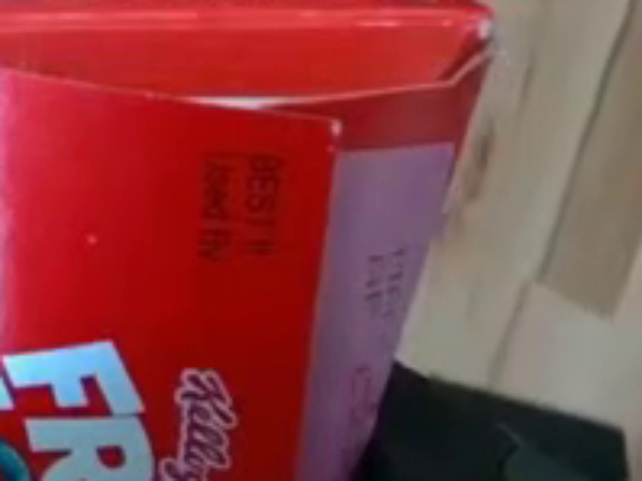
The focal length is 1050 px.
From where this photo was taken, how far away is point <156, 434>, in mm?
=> It's roughly 68 mm from the lens.
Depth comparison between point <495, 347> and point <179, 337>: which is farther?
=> Point <495, 347> is further away.
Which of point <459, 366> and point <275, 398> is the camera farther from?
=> Point <459, 366> is further.
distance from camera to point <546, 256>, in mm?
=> Looks like 434 mm.
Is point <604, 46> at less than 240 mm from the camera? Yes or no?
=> no
